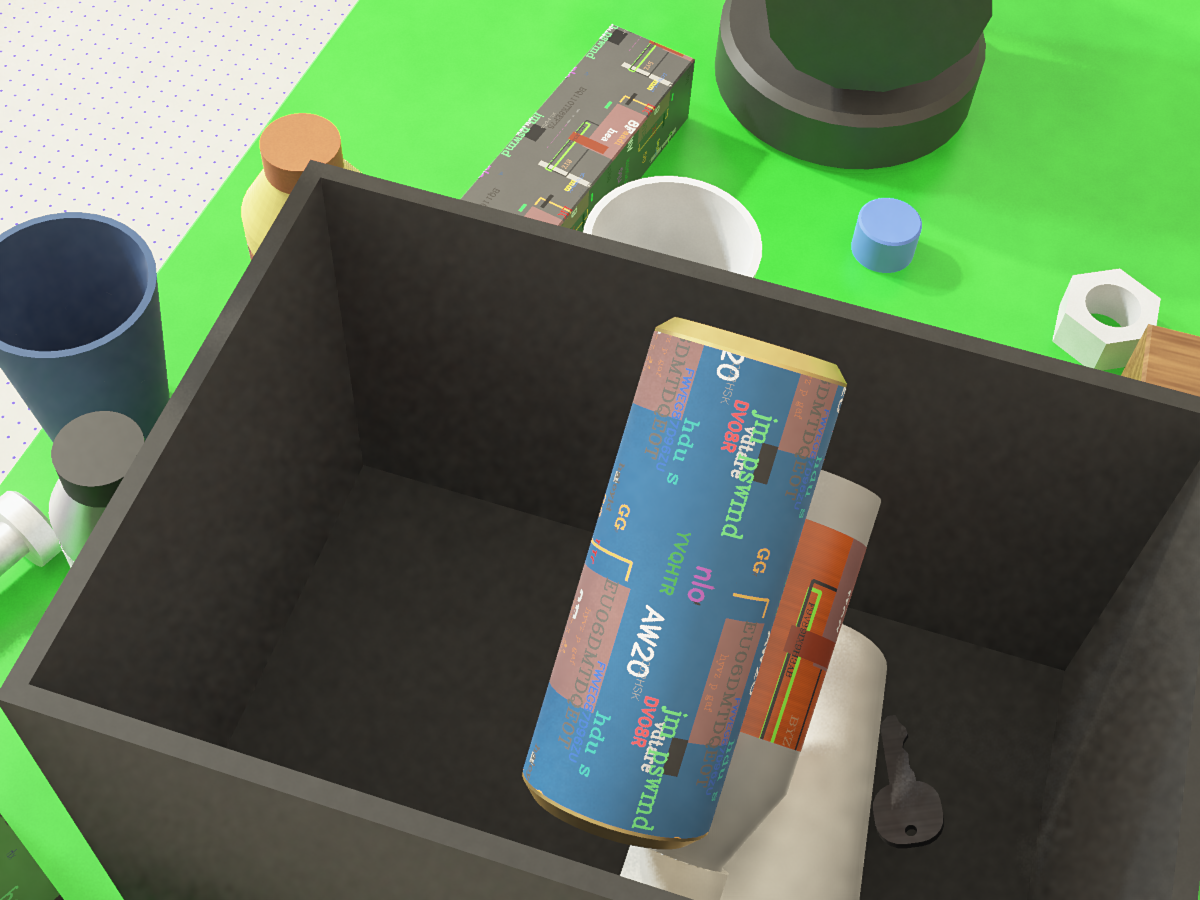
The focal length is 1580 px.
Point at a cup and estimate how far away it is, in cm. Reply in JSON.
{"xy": [77, 305], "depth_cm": 63.3}
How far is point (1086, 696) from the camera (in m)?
0.553
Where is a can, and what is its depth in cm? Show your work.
Pixel: (681, 584)
Opposite edges: (606, 838), (755, 340)
Span in pixels = √((755 - 606)² + (838 - 340)²) = 520 px
Real span ≈ 13.3 cm
Depth = focal length · real span / span in pixels = 1580 · 13.3 / 520 = 40.4 cm
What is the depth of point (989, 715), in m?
0.594
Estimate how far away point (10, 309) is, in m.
0.610
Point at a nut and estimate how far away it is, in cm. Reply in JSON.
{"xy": [1112, 303], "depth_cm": 70.2}
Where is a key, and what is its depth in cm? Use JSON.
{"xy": [905, 796], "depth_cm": 52.4}
